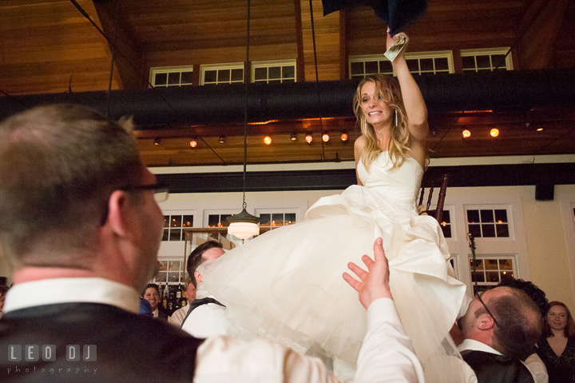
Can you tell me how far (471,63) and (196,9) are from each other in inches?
196

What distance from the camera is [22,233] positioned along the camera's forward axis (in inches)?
22.5

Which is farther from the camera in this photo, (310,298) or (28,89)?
(28,89)

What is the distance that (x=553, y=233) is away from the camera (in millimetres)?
7754

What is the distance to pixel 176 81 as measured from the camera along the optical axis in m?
7.76

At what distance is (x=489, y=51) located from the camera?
7066 mm

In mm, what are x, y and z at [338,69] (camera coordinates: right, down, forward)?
(887, -2123, 6832)

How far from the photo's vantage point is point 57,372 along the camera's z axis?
20.0 inches

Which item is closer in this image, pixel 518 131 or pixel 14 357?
pixel 14 357

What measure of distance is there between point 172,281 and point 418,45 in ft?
22.3

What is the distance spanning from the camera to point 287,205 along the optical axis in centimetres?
845

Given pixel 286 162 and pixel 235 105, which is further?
pixel 286 162

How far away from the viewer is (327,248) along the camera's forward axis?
1438mm

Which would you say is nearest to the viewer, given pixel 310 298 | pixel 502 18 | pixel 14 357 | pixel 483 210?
pixel 14 357

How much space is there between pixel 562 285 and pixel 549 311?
4.03 meters

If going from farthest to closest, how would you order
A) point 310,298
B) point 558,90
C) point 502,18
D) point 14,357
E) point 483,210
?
point 483,210
point 502,18
point 558,90
point 310,298
point 14,357

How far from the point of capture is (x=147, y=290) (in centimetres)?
490

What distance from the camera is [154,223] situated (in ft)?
2.20

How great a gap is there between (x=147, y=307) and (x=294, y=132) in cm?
470

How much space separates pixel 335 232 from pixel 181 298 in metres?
7.23

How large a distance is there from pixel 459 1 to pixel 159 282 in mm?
7830

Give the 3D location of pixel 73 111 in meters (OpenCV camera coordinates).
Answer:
(-0.33, -0.12, 0.60)

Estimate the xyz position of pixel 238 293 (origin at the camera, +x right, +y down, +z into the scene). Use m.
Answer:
(-0.17, 0.35, 1.33)
